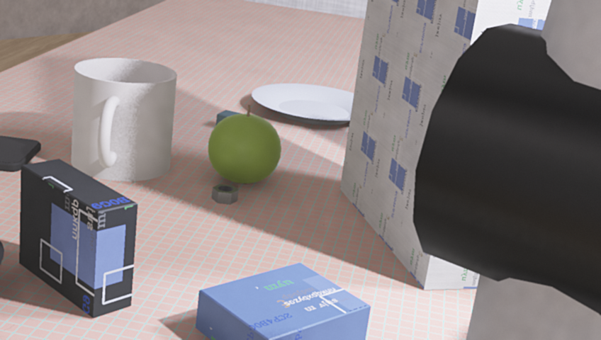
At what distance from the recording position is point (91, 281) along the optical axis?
54.1 centimetres

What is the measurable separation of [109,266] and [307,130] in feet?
1.505

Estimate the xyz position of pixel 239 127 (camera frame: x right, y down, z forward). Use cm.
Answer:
(-5.3, -3.7, 76.8)

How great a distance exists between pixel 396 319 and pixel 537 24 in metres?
0.217

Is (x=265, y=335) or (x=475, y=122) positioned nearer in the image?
(x=475, y=122)

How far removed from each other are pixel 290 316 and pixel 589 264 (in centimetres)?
24.9

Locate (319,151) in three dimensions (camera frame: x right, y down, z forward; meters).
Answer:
(0.019, -0.018, 0.908)

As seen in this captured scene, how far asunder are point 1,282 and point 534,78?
0.393m

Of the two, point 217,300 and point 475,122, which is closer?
point 475,122

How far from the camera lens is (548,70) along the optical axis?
32.0 centimetres

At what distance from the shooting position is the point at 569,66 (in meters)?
0.317

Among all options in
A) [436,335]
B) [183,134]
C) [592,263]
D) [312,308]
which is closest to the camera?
[592,263]

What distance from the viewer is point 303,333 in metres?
0.515

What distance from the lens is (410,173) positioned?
66.5 cm

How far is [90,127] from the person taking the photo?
0.755 meters

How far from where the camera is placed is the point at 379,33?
2.388 ft

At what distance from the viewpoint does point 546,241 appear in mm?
311
